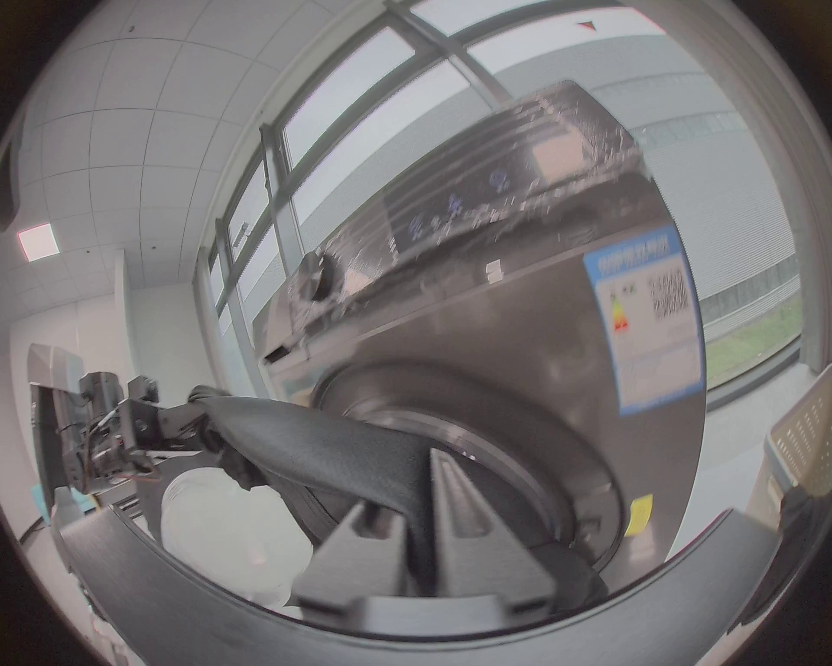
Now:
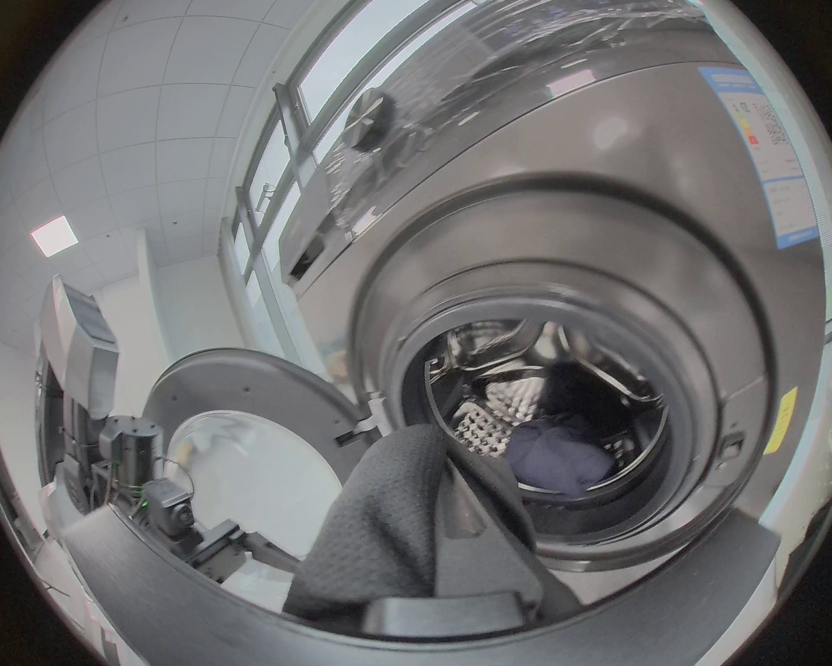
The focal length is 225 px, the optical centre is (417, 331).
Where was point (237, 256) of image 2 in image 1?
[212, 288]
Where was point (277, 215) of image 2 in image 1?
[254, 254]
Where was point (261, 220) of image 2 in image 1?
[237, 255]
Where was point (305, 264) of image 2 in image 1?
[276, 356]
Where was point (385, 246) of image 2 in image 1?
[331, 371]
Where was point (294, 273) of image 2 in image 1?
[268, 358]
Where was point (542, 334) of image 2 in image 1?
hidden
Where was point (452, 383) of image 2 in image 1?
hidden
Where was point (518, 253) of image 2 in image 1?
[413, 398]
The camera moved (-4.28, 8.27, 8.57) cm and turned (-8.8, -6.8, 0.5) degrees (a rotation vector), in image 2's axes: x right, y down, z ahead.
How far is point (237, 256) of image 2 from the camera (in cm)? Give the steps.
Same point in image 1: (212, 288)
Lens distortion: too large to triangulate
Depth: about 283.1 cm
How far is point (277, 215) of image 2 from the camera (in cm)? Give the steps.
Same point in image 1: (254, 254)
Lens distortion: too large to triangulate
Depth: about 183.2 cm
